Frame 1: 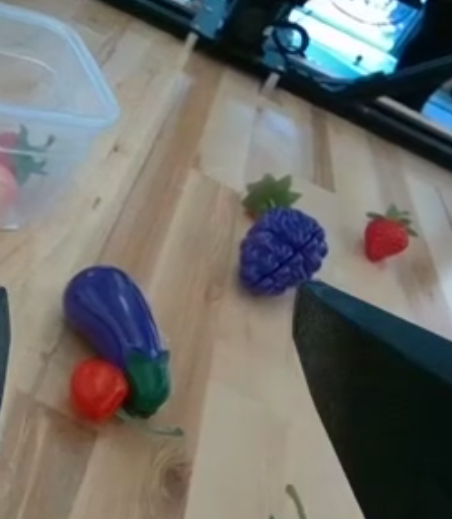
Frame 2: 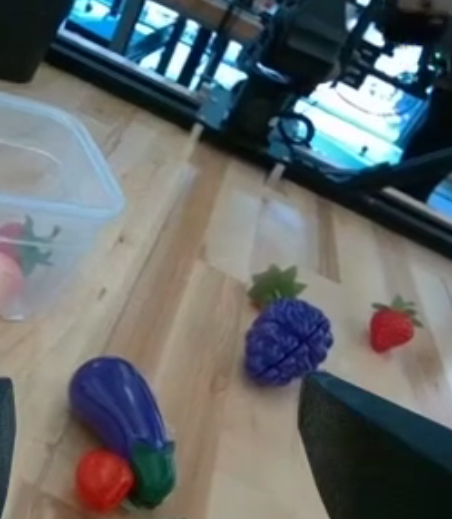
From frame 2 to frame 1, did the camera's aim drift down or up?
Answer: down
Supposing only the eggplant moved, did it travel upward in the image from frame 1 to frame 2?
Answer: no
